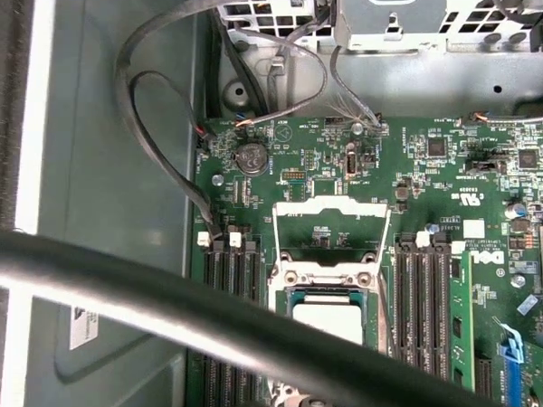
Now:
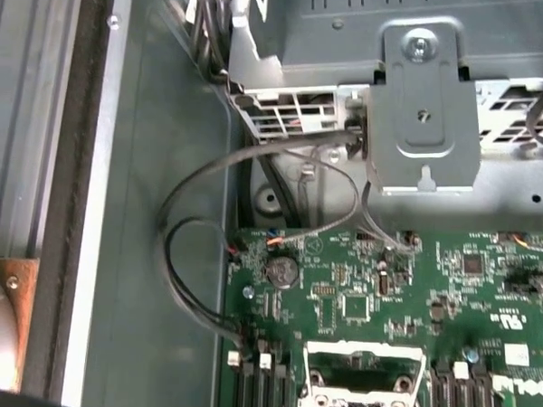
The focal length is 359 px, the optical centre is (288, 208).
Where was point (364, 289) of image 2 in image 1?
[332, 174]
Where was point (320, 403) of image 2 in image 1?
[290, 280]
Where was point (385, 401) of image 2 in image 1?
[351, 273]
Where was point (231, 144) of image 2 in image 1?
[197, 34]
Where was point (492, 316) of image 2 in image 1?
[453, 194]
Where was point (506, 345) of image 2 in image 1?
[464, 221]
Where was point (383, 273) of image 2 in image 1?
[351, 153]
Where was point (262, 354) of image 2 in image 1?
[232, 233]
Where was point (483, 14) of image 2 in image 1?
out of view
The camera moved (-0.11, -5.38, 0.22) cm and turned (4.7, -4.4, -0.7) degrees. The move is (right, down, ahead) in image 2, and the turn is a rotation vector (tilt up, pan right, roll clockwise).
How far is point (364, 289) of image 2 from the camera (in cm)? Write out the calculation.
Match in image 1: (332, 174)
Lens distortion: small
With the camera's turn undone = (332, 174) rotated by (-4.7, 4.4, 0.7) degrees = (360, 204)
Shift in y = 204 − 289 = -85 px
Pixels from centre = 204 − 208 = -4 px
Depth = (focal length × move down − pixels from centre × move ahead) ÷ shift = (359 × (-5.38) − (-4) × 0.22) ÷ (-85) = (-1931.42 − (-0.88)) ÷ (-85) = -1930.54 ÷ (-85) = 22.7 cm
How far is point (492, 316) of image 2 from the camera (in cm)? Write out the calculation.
Match in image 1: (453, 194)
Lens distortion: small
With the camera's turn undone = (453, 194) rotated by (-4.7, 4.4, 0.7) degrees = (488, 226)
Shift in y = 226 − 316 = -90 px
Pixels from centre = 226 − 208 = 18 px
Depth = (focal length × move down − pixels from centre × move ahead) ÷ shift = (359 × (-5.38) − 18 × 0.22) ÷ (-90) = (-1931.42 − 3.96) ÷ (-90) = -1935.38 ÷ (-90) = 21.5 cm
